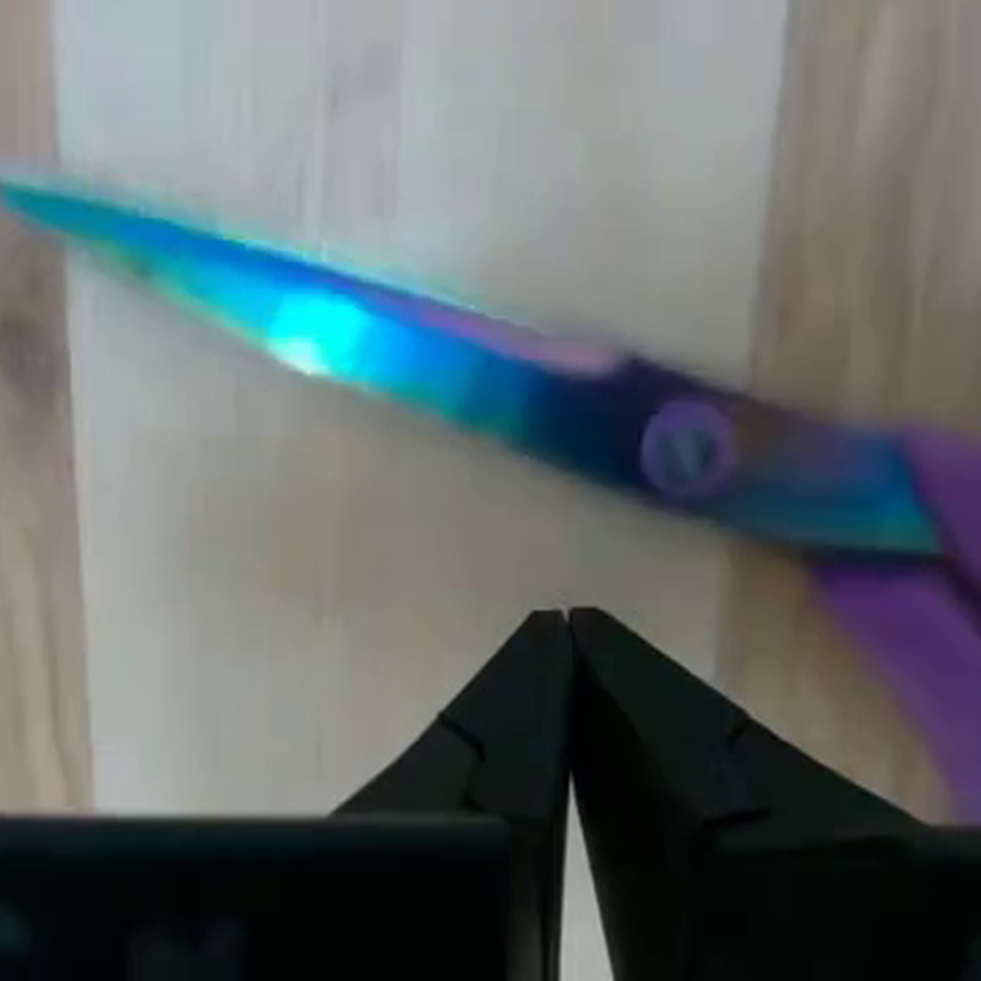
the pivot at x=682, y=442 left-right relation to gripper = right
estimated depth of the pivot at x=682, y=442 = 101 mm
